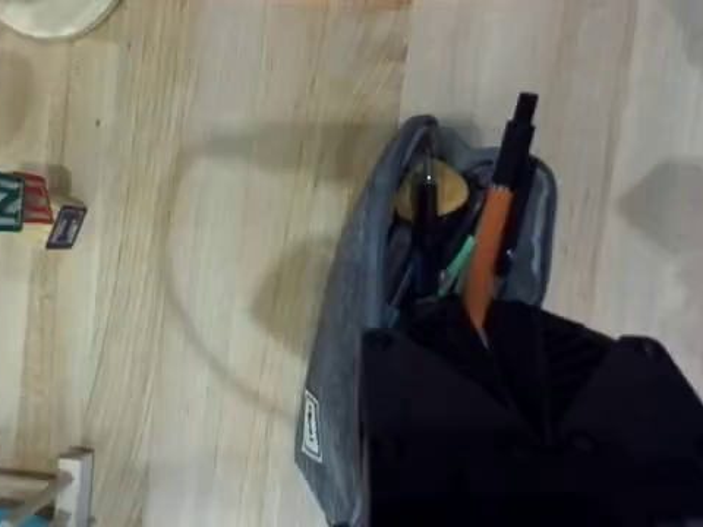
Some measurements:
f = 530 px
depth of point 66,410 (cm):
36
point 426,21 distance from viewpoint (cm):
33
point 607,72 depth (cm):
33
